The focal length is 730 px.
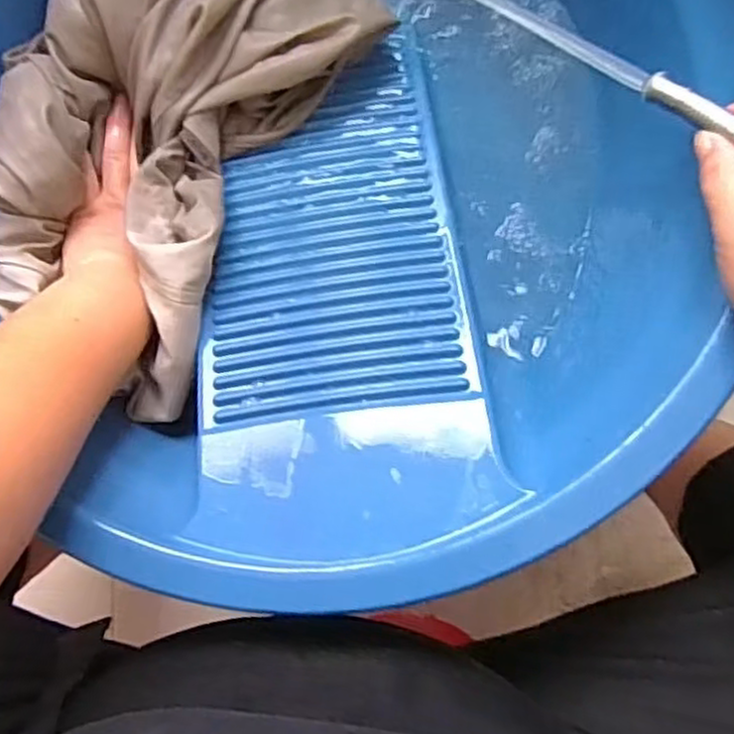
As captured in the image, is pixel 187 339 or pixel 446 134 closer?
pixel 187 339

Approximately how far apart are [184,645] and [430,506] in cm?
15.6

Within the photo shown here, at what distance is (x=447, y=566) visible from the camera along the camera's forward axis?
13.64 inches

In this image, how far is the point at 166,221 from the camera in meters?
0.43

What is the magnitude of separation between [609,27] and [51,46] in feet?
1.11

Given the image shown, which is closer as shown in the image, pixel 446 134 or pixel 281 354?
pixel 281 354

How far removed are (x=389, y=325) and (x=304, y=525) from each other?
11.7cm

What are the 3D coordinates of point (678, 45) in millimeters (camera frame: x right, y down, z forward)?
(168, -176, 396)

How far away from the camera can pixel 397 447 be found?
14.79 inches

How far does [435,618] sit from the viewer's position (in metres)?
0.75

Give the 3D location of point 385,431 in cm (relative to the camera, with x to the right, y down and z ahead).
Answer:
(0.8, 3.2, 38.1)

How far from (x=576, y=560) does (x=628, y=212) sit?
1.352 feet

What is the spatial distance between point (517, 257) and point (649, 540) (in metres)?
0.41

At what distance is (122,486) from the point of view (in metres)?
0.38

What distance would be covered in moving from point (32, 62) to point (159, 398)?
21.4 cm

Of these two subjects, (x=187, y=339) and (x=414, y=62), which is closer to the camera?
(x=187, y=339)

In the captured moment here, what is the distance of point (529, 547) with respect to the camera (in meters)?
0.34

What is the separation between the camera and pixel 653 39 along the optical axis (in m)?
0.41

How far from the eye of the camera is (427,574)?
1.135 feet

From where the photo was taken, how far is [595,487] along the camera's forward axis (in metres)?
0.35

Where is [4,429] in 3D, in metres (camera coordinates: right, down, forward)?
(-0.144, 0.024, 0.283)
